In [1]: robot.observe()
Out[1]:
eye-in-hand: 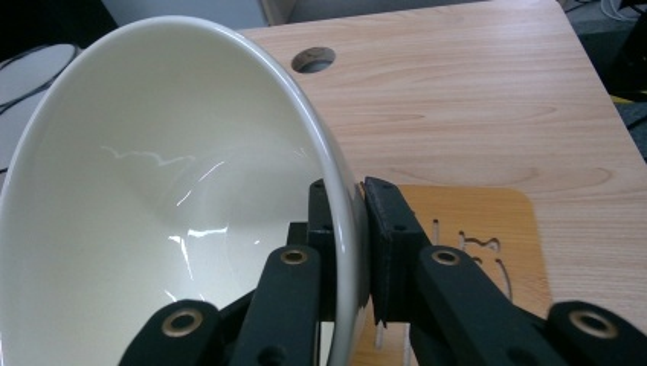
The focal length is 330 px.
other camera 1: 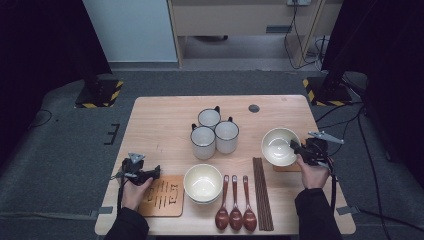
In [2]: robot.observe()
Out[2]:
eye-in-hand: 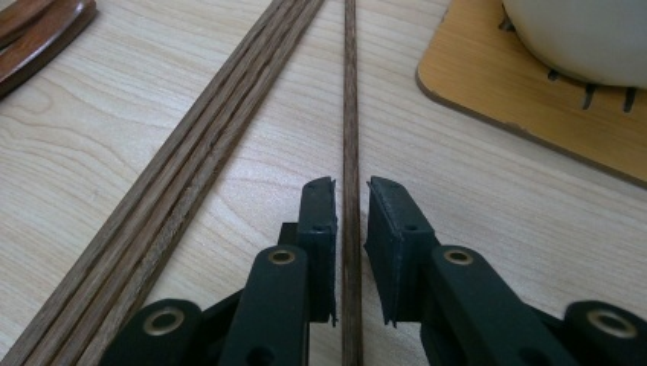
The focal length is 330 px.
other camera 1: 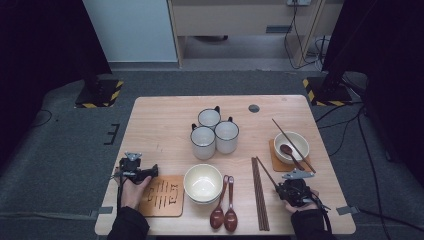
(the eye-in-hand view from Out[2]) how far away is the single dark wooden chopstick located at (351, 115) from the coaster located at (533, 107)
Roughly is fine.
73 mm
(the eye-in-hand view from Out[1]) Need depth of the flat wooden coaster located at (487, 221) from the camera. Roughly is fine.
207 mm
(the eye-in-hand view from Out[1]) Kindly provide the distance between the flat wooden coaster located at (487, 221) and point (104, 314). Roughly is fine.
219 mm
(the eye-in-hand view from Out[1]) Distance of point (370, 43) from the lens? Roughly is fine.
357 mm
